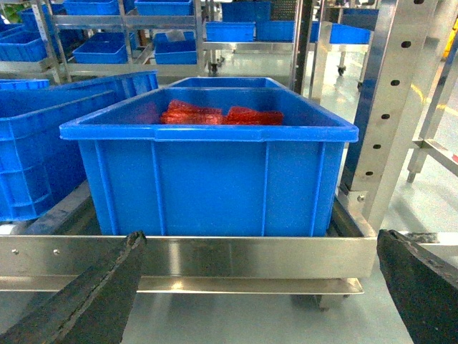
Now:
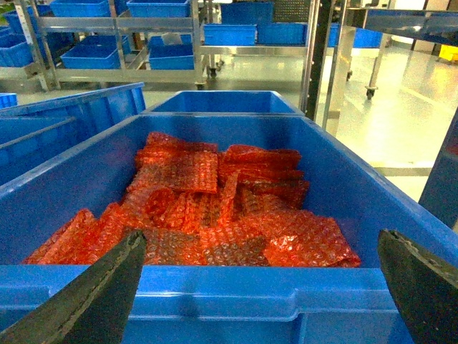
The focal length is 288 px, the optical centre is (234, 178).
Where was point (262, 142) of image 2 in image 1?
[255, 108]
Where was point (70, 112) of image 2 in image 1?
[108, 87]
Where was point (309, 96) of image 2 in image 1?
[296, 79]
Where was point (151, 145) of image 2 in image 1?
[172, 109]
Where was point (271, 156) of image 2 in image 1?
[262, 115]
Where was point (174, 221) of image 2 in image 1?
hidden
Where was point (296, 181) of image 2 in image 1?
hidden
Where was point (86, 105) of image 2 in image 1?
[119, 82]
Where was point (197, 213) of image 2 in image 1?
hidden
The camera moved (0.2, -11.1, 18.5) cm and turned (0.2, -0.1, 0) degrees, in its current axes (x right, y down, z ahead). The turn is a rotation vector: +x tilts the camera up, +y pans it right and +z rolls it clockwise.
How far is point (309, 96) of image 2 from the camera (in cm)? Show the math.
In image 1: (296, 79)
Lens distortion: small
Without the rotation = (296, 79) rotated by (-0.2, 0.1, 0) degrees = (296, 80)
Parallax in y = 80 - 96 = -16 px
Pixels from centre = 80 - 178 = -98 px
Depth = (focal length * move down - pixels from centre * move ahead) / parallax = (288 * (-11.1) - (-98) * 18.5) / (-16) = (-3196.8 - (-1813)) / (-16) = -1383.8 / (-16) = 86.5 cm
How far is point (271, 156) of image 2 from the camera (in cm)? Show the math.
In image 1: (262, 115)
Lens distortion: small
Without the rotation = (262, 115) rotated by (-0.2, 0.1, 0) degrees = (262, 116)
Parallax in y = 116 - 156 = -40 px
Pixels from centre = 116 - 178 = -62 px
Depth = (focal length * move down - pixels from centre * move ahead) / parallax = (288 * (-11.1) - (-62) * 18.5) / (-40) = (-3196.8 - (-1147)) / (-40) = -2049.8 / (-40) = 51.2 cm
